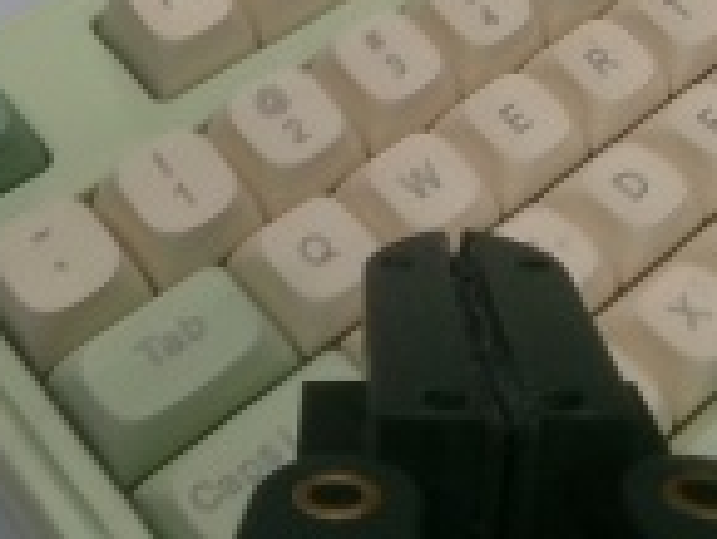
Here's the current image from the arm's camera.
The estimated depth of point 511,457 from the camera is 7.7 cm.
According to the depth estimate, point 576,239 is 14.7 cm from the camera.
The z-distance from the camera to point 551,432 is 7.6 cm.
